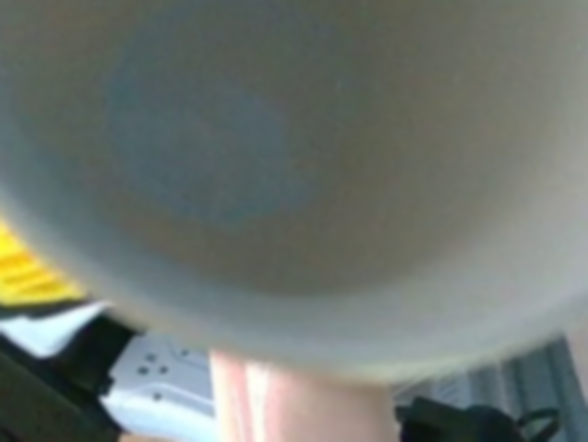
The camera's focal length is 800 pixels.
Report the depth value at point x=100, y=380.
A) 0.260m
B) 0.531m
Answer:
B
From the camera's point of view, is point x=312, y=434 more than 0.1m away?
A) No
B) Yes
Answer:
A
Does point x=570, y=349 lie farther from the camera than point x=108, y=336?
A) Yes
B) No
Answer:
A
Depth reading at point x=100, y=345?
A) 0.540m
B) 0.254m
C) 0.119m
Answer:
A
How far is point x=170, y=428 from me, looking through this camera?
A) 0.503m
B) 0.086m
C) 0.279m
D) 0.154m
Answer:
A
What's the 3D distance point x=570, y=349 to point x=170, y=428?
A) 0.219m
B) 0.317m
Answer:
B
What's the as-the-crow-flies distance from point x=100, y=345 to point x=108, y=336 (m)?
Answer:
0.008m
